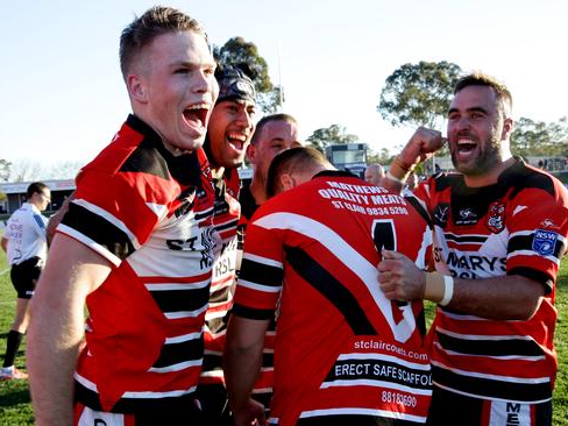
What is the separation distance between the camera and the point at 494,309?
2581mm

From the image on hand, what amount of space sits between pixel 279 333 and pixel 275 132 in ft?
6.12

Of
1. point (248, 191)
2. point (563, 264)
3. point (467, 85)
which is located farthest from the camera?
point (563, 264)

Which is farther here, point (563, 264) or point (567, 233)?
point (563, 264)

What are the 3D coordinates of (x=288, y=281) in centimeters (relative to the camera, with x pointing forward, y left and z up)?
(209, -2, -26)

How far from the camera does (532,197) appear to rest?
2871mm

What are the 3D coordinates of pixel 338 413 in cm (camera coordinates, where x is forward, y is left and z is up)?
(195, -19, -72)

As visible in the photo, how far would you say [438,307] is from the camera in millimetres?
3088

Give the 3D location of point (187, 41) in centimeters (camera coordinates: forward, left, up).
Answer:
(203, 36, 64)

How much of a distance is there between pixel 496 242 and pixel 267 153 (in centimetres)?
161

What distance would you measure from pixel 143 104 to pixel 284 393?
1.23m

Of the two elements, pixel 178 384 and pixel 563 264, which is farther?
pixel 563 264

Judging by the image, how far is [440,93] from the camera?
2338 inches

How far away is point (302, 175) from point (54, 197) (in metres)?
66.5

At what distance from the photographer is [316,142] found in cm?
7476

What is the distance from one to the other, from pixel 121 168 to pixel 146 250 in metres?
0.30

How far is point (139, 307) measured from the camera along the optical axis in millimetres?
1822

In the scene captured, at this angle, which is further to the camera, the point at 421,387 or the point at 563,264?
the point at 563,264

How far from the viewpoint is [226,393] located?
2511 mm

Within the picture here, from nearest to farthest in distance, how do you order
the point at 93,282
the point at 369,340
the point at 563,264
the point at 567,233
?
the point at 93,282
the point at 369,340
the point at 567,233
the point at 563,264

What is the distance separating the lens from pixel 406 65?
59743mm

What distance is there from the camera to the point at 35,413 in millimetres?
1673

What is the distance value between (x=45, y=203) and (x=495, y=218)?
23.5 feet
